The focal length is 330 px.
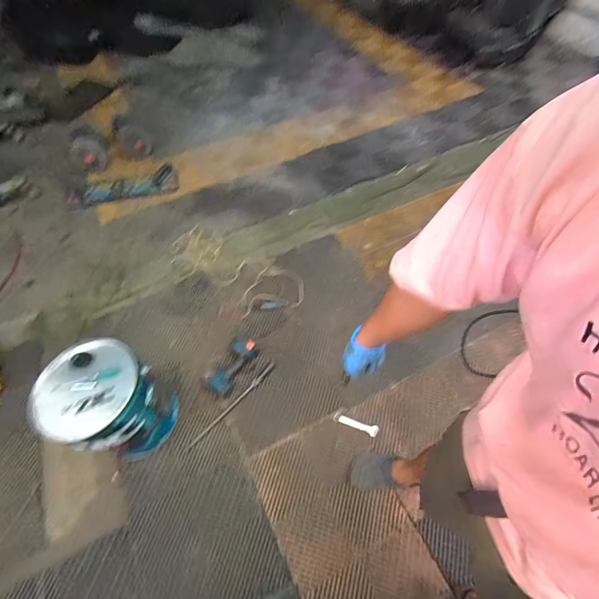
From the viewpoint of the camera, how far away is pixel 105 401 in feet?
3.13

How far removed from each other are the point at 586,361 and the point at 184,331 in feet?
4.79

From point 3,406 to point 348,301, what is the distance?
149.3 cm

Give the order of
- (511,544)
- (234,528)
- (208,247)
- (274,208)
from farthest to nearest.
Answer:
(274,208) > (208,247) > (234,528) > (511,544)

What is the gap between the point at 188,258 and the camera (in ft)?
5.40

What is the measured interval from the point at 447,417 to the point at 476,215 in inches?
45.07

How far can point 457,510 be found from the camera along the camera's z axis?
70.8 centimetres

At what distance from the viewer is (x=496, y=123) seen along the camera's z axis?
2.16 m

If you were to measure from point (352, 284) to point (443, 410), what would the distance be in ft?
2.13

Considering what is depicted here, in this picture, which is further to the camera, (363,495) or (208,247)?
(208,247)

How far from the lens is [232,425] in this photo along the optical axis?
1.23 m

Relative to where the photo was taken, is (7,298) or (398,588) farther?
(7,298)

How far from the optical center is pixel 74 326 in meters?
1.53

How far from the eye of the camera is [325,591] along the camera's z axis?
1.01 m

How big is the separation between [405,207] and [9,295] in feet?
6.54

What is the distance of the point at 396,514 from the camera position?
111.0cm

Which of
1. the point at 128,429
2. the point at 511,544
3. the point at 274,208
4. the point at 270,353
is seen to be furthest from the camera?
the point at 274,208

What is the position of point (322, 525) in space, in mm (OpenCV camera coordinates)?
(75, 742, 1093)

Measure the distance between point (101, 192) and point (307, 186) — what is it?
125.1 centimetres

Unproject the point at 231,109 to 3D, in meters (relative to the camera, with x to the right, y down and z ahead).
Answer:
(-0.499, -1.396, 2.448)

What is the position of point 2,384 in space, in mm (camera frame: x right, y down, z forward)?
(-1209, 345, 1358)

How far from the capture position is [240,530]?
3.657 ft

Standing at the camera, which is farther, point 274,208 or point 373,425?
point 274,208
